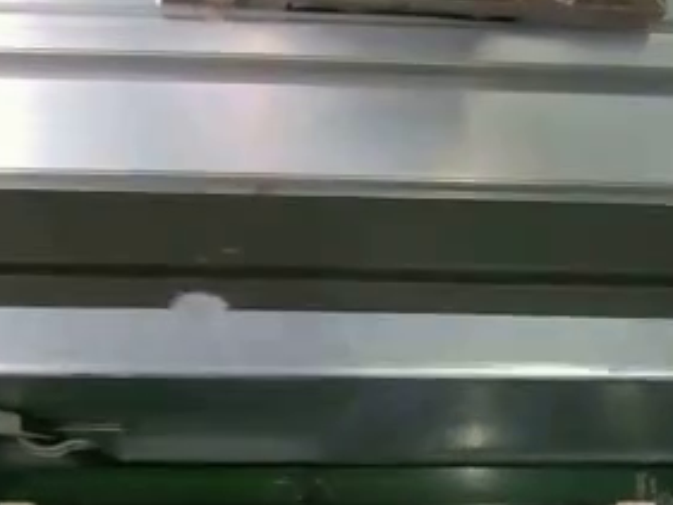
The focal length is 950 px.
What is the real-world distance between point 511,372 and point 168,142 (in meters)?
0.20

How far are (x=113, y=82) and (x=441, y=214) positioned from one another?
208 mm

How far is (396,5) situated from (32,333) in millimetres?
248

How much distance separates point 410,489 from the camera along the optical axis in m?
0.25

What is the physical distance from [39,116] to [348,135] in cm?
9.5

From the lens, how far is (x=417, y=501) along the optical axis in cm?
24.5

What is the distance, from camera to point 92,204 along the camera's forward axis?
0.10m

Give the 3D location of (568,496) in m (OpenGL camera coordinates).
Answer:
(0.060, -0.064, -0.254)

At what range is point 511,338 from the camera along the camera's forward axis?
101 millimetres

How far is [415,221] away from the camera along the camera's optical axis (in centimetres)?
10.2

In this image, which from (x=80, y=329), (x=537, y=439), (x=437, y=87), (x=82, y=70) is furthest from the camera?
(x=437, y=87)

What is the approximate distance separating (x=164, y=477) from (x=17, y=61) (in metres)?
0.14

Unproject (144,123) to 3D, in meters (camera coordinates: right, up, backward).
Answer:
(-0.058, 0.039, -0.287)

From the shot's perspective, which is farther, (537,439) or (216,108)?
(216,108)

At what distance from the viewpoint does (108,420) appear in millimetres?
198

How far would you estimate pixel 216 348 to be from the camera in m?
0.09

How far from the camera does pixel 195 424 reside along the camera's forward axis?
0.21m

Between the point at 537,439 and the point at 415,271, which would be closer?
the point at 415,271

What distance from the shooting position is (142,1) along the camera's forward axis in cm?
30.1

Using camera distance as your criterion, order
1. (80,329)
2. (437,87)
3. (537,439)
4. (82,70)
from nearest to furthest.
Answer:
(80,329), (537,439), (82,70), (437,87)

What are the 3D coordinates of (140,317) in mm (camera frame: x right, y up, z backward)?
(-20, -6, -93)

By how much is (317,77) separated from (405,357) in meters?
0.22

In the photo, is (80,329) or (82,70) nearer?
(80,329)
